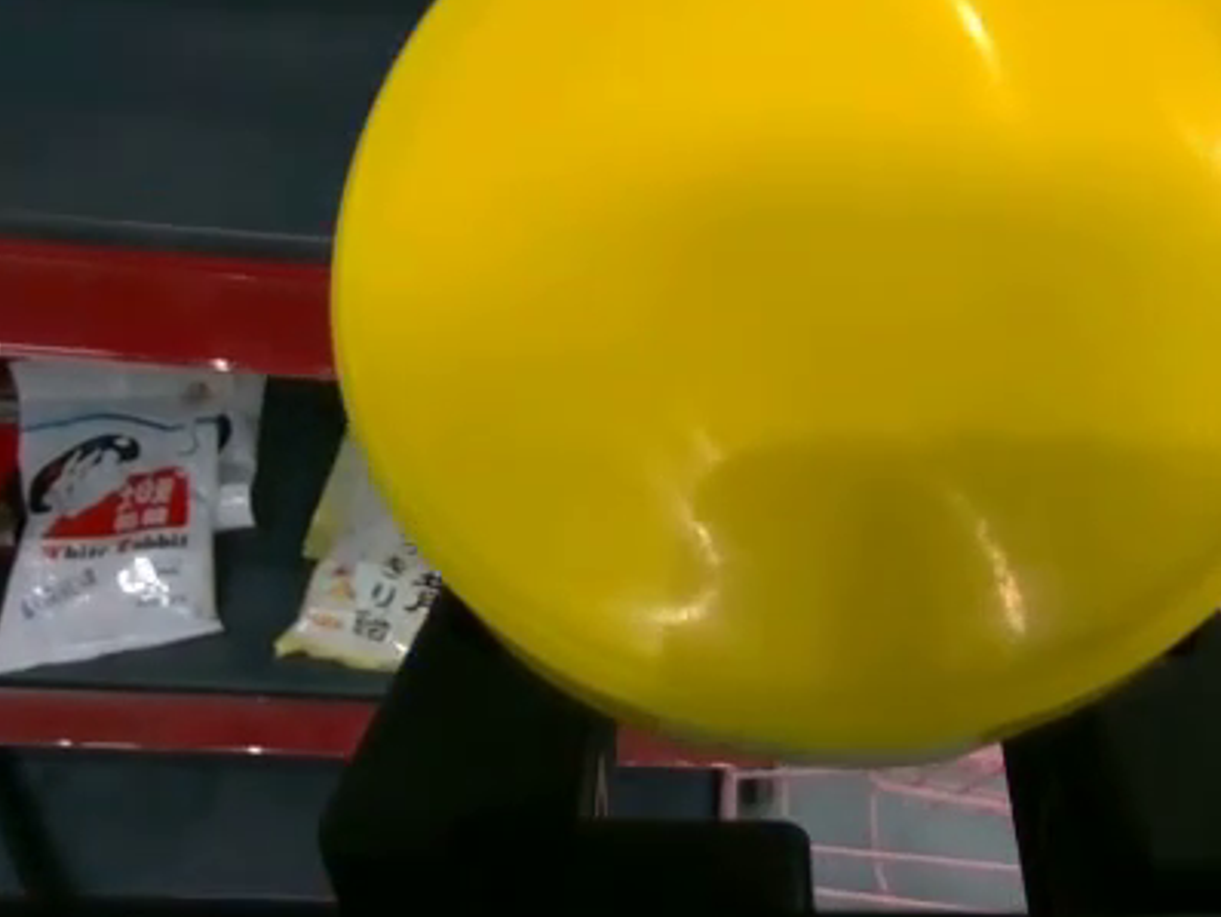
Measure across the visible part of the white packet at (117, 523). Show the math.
True size ≈ 11.8 cm
Endpoints: (26, 518), (209, 530)
Size in the image = √((209 - 26)² + (530 - 518)²) = 183 px
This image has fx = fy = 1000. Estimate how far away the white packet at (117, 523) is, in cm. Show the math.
Depth = focal length × true size / size in the image = 1000 × 11.8 / 183 = 64.5 cm
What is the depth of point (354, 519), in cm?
70.8
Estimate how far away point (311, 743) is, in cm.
67.6
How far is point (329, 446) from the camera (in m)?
0.77
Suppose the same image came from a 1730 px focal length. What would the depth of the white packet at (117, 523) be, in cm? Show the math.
Depth = focal length × true size / size in the image = 1730 × 11.8 / 183 = 111.6 cm
